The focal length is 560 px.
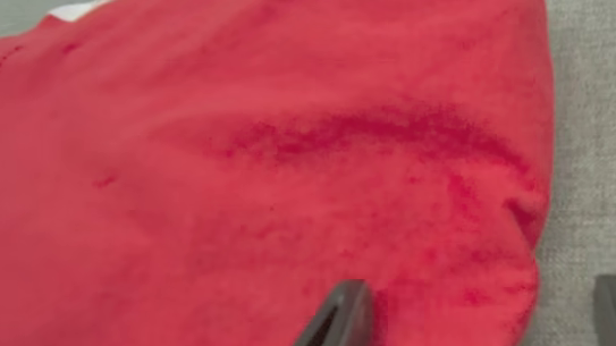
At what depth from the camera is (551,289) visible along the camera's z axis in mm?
97

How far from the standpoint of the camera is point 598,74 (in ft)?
0.432

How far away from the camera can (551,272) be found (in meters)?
0.100

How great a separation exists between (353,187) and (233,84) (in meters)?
0.038

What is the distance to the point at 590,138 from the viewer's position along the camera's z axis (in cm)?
11.8

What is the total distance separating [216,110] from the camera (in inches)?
4.96

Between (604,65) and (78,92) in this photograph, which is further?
(78,92)

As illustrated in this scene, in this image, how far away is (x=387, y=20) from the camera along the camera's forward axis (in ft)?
0.404

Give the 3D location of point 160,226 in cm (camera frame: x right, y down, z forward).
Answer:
(-2.8, 1.1, 12.2)

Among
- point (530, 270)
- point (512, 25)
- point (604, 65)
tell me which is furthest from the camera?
point (604, 65)

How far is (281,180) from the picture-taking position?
0.390ft

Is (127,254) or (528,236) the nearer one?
(528,236)

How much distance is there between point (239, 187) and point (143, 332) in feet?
0.107

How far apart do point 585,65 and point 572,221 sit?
5.2 cm

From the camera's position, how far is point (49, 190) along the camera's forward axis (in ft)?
0.464

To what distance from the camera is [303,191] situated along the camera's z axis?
0.117 meters

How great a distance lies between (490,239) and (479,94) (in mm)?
29

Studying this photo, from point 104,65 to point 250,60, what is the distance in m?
0.048

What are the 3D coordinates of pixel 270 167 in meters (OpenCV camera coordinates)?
(-0.007, -0.001, 0.121)

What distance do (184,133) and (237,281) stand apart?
34mm

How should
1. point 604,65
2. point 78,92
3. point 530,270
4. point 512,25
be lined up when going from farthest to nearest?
1. point 78,92
2. point 604,65
3. point 512,25
4. point 530,270

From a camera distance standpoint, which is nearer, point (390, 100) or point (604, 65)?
point (390, 100)

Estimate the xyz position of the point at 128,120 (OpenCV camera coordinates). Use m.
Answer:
(-0.038, -0.011, 0.141)
